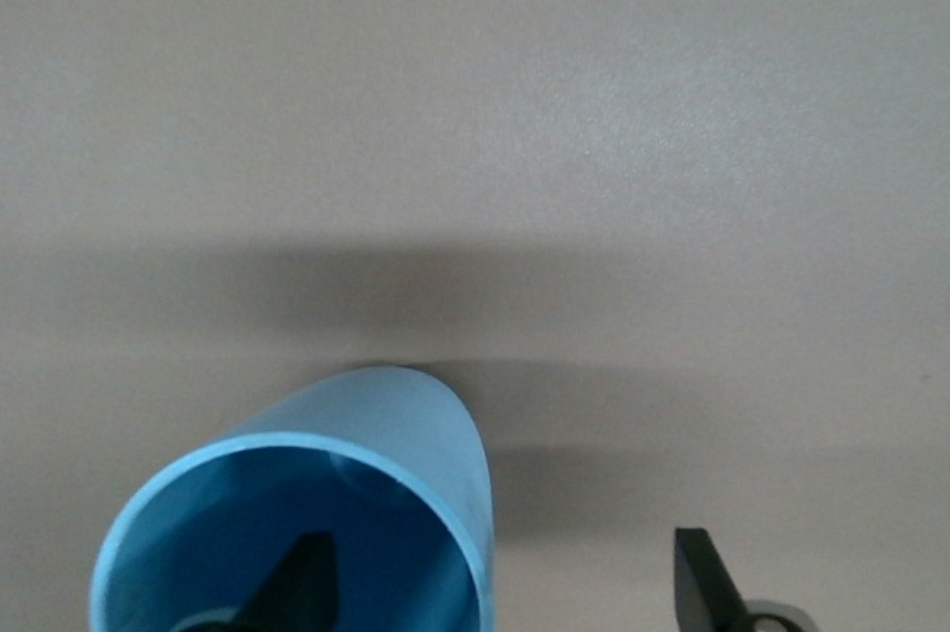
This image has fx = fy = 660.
- Move the jaws to point at the cup located at (391, 461): how far each way? (Unit: centimetres) A rough figure will do. Leave out the unit. Count right and down as positive.
= [-2, -3]
- How far into the scene is the cup located at (391, 461), counting from the camera? (Unit: centimetres) A rough figure will do. Leave out the unit.
= 13
